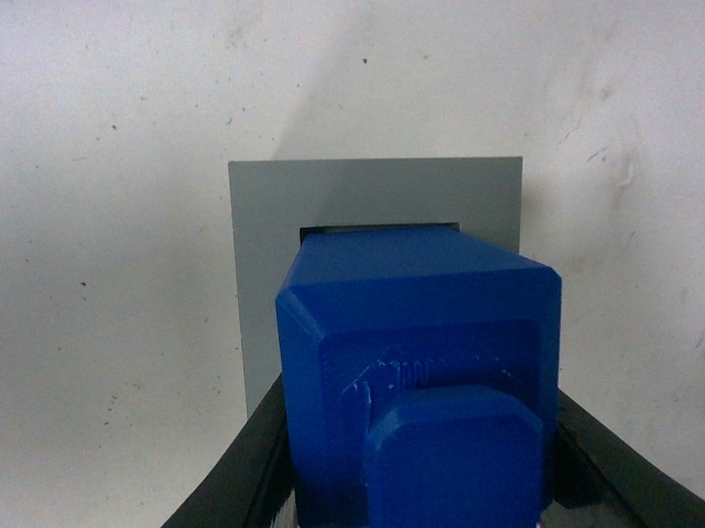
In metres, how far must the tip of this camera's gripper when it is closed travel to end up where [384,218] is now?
0.055

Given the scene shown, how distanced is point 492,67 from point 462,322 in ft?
0.617

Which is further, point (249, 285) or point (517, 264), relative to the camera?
point (249, 285)

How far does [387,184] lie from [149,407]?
0.569 ft

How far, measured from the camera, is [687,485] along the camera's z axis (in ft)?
0.843

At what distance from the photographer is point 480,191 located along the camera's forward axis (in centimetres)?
14.2

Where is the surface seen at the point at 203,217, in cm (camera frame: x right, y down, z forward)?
(-7.2, -2.5, 21.2)

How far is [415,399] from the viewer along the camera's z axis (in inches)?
2.45

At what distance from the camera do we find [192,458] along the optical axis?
229 millimetres

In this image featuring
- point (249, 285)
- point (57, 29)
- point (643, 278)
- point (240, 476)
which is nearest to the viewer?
point (240, 476)

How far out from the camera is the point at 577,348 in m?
0.238

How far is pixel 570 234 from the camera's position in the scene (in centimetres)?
22.8

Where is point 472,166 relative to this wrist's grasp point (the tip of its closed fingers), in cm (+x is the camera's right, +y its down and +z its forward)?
(3.0, -5.5, 4.0)

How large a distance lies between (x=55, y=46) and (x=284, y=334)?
8.22 inches

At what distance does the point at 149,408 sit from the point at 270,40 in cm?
19.1

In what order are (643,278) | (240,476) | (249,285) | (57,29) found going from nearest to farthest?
1. (240,476)
2. (249,285)
3. (57,29)
4. (643,278)

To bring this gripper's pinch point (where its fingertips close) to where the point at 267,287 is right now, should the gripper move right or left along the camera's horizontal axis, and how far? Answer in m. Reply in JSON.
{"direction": "left", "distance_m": 0.035}

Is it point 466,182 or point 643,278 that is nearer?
point 466,182

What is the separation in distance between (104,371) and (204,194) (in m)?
0.103

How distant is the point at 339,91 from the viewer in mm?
208

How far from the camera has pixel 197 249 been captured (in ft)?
0.702

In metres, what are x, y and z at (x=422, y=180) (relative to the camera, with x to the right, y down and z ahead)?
(0.022, -0.028, 0.139)

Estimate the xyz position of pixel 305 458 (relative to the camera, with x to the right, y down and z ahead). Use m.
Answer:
(-0.007, 0.030, 0.069)

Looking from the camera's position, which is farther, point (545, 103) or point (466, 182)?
point (545, 103)

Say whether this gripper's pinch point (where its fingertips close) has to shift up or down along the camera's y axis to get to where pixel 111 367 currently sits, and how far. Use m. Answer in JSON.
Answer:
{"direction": "down", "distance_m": 0.027}

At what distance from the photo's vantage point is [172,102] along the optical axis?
0.203 meters

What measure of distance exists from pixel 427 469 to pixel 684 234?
24.5 cm
